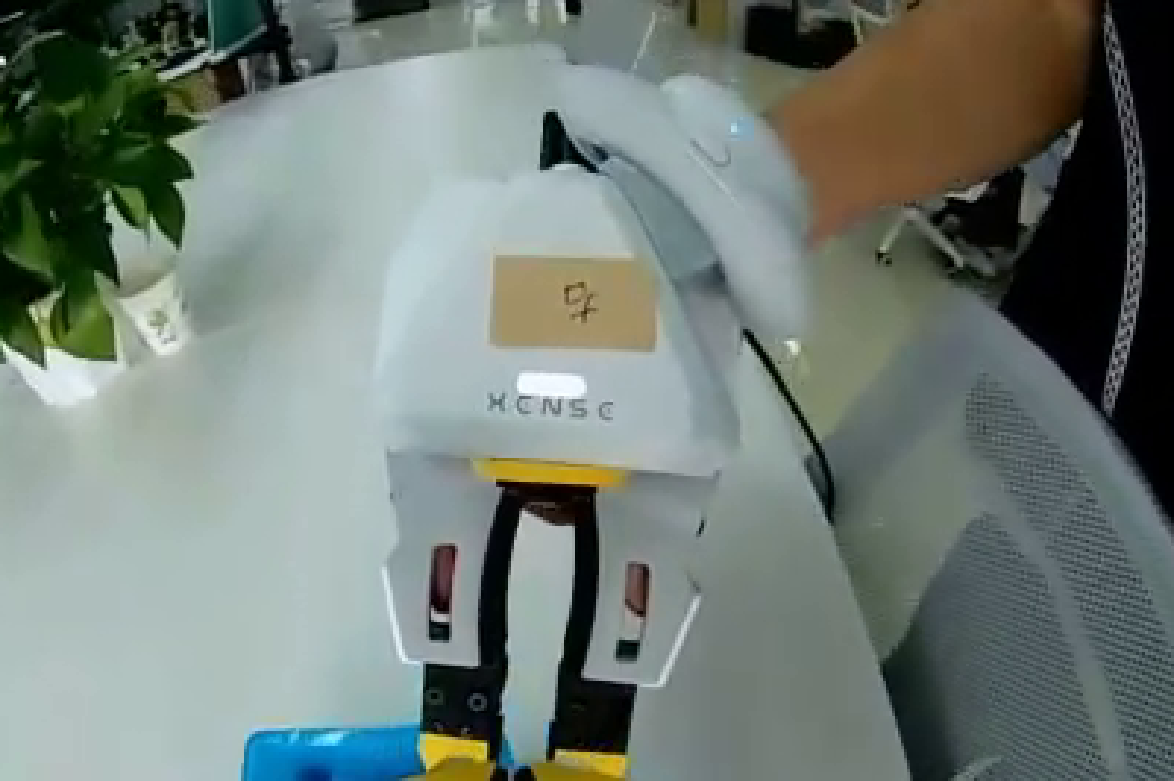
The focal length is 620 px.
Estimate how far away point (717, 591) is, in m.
0.336
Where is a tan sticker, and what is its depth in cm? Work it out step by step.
Location: (550, 303)
Opposite edges: (491, 301), (655, 306)
Size in pixels = sqrt((655 - 491)^2 + (306 - 301)^2) = 164 px
Physical size ≈ 2.5 cm
Distance from the camera = focal length * physical size / size in pixels = 620 * 2.5 / 164 = 9.5 cm
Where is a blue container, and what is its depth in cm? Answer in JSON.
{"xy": [303, 776], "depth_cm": 27.9}
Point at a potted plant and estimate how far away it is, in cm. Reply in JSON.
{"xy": [42, 195], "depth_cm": 31.6}
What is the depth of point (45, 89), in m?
0.324
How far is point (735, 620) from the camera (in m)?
0.323
